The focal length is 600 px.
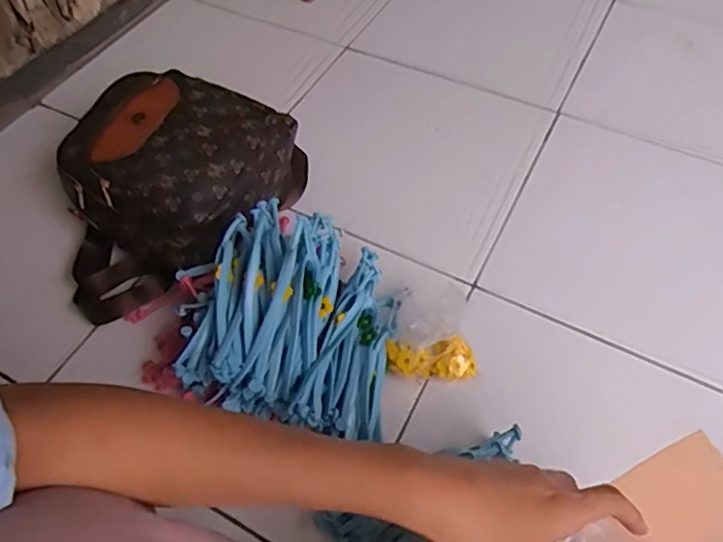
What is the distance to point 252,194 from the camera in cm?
74.9

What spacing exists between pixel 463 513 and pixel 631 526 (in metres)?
0.122

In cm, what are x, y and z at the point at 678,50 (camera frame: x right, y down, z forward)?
(56.1, -39.4, 111.1)

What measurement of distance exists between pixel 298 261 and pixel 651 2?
0.964 m

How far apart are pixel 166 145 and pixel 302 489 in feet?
1.776

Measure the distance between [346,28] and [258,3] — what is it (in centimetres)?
32.6

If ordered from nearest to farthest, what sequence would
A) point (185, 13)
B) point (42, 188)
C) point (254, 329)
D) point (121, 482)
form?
point (121, 482)
point (254, 329)
point (42, 188)
point (185, 13)

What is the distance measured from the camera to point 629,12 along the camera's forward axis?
3.803 feet

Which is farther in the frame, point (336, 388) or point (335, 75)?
point (335, 75)

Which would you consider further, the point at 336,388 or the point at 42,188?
the point at 42,188

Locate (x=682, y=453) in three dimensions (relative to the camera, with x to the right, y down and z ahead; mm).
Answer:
(215, 123, 431)

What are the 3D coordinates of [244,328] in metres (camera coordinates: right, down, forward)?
(-0.126, 0.061, 0.628)

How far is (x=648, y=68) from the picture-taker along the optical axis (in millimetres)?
1067

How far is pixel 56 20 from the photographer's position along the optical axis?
37.00 inches

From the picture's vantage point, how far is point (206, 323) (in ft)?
2.128

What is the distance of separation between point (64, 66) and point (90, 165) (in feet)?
1.243

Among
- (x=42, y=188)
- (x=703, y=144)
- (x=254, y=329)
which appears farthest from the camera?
(x=703, y=144)

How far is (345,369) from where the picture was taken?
65.4 centimetres

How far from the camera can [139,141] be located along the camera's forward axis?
716 mm

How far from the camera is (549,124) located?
0.974 metres

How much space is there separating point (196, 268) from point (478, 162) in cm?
47.9

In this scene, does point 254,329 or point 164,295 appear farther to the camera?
point 164,295

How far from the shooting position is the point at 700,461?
430 millimetres
